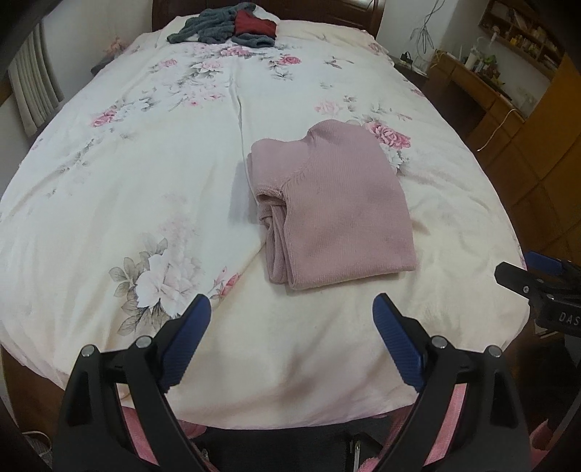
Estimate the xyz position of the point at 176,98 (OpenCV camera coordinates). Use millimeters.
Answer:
(-332, -408, 489)

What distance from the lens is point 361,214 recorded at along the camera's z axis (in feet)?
0.942

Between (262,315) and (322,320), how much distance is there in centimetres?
7.5

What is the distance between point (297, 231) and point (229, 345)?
160 millimetres

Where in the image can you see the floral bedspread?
(145, 152)

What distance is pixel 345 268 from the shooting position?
27.3 centimetres

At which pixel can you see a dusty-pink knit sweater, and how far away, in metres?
(333, 203), 0.284 metres

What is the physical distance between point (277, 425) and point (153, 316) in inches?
8.28

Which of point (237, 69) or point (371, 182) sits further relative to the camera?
point (237, 69)

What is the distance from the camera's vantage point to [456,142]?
1.856 ft

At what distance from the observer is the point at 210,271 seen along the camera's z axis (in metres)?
0.279

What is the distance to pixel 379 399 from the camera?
223mm

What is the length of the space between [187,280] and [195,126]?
0.367m

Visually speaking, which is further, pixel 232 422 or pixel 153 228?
pixel 153 228

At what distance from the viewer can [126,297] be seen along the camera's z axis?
23.7 cm

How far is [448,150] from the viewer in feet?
1.672

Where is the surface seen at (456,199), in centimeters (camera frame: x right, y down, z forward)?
(38.4, -9.3, 40.7)

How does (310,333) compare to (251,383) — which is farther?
(310,333)

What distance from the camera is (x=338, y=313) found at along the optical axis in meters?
0.273
